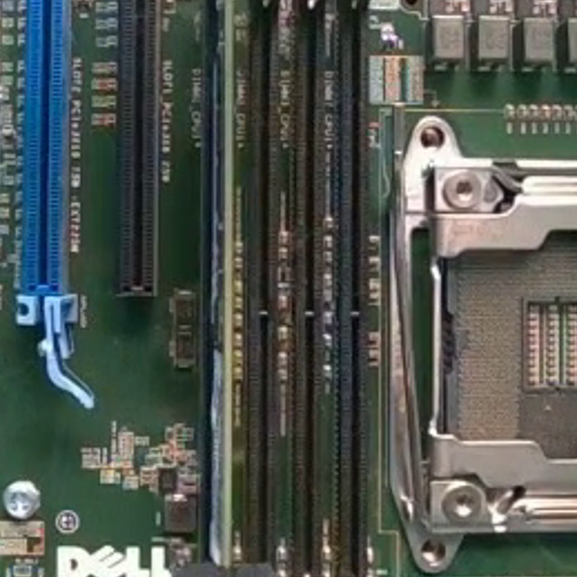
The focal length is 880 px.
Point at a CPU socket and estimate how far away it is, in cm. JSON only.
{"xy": [555, 408], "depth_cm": 19.9}
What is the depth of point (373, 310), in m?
0.20
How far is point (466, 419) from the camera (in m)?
0.20
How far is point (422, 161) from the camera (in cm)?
20.2
